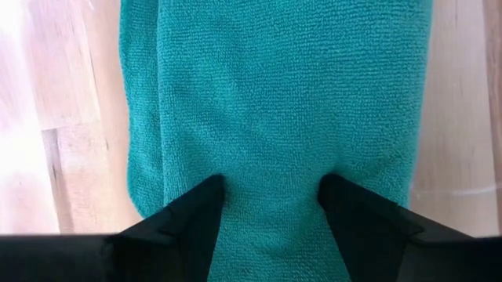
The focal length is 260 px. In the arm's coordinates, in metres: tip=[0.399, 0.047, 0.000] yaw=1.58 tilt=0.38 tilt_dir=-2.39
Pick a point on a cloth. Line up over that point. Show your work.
Cloth: pixel (271, 211)
Where the gripper would land: (276, 187)
Gap right in the image ≈ -0.001 m
Gap up in the image ≈ -0.009 m
Image right, in the arm's axes = (cos(yaw), sin(yaw)) = (cos(1.58), sin(1.58)) = (-0.009, 1.000)
Image up, in the arm's axes = (-sin(yaw), cos(yaw)) = (-1.000, -0.009)
Move = gap right · image right + gap up · image up = -0.001 · (-0.009, 1.000) + (-0.009) · (-1.000, -0.009) = (0.009, -0.001) m
New position = tip + move = (0.399, 0.047) + (0.009, -0.001) = (0.408, 0.046) m
Length of the move = √(0.009² + (-0.001)²) = 0.009 m
Lined up before moving (within 0.02 m)? 0.009 < 0.02, so yes
